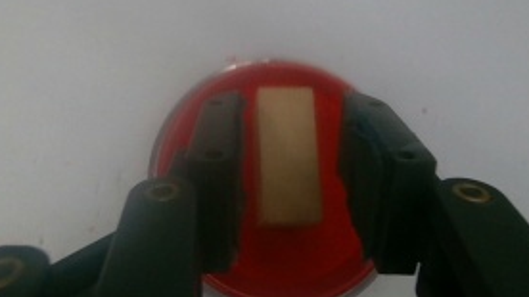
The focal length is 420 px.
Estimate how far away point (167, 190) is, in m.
0.07
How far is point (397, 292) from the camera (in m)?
0.13
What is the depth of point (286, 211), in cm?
9.5
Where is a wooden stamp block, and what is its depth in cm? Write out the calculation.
Location: (288, 156)
Edge pixels: (285, 86), (291, 224)
Size in the image = √((291 - 285)² + (224 - 86)²) = 138 px
Actual size ≈ 3.3 cm
Depth = focal length × actual size / size in the image = 420 × 3.3 / 138 = 10.0 cm
